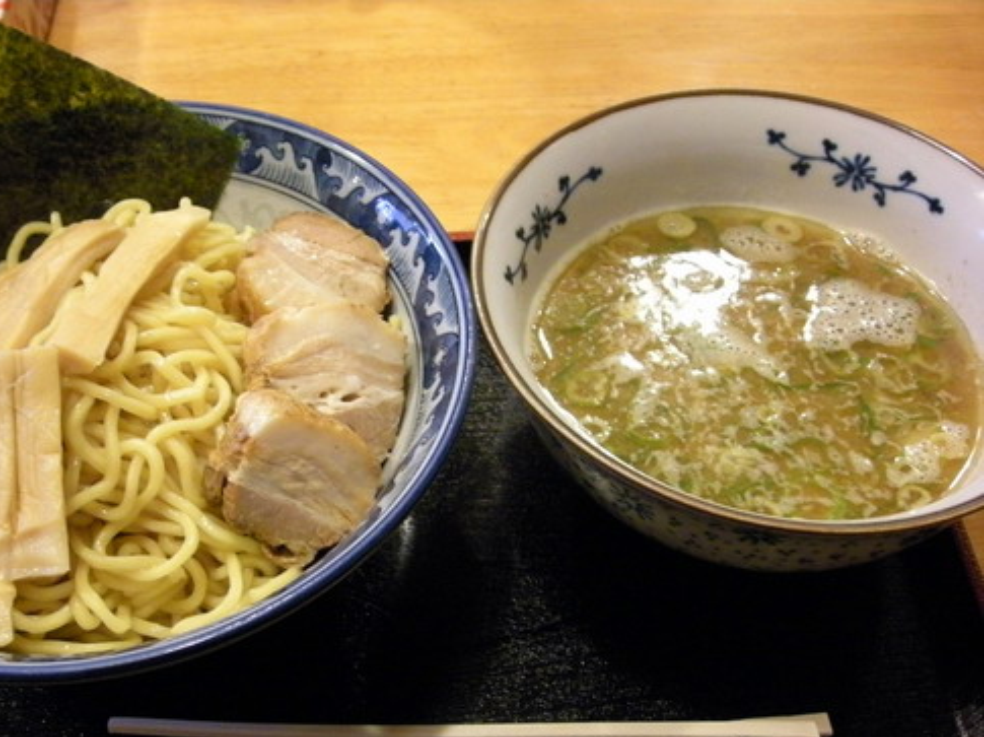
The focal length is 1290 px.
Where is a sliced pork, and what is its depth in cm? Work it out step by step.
Location: (291, 476)
Endpoints: (228, 427), (358, 524)
Apparent span = √((358 − 228)² + (524 − 427)²) = 162 px
Actual span ≈ 4.7 cm
Distance from the camera = focal length × actual span / apparent span = 1290 × 4.7 / 162 = 37.4 cm
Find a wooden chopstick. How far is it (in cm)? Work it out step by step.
Location: (500, 733)
Endpoints: (110, 727), (828, 733)
Apparent span = √((828 − 110)² + (733 − 727)²) = 718 px
Actual span ≈ 20.2 cm
Distance from the camera = focal length × actual span / apparent span = 1290 × 20.2 / 718 = 36.3 cm
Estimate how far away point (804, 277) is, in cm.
42.5
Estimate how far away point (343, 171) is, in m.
0.433
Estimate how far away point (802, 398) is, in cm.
39.3
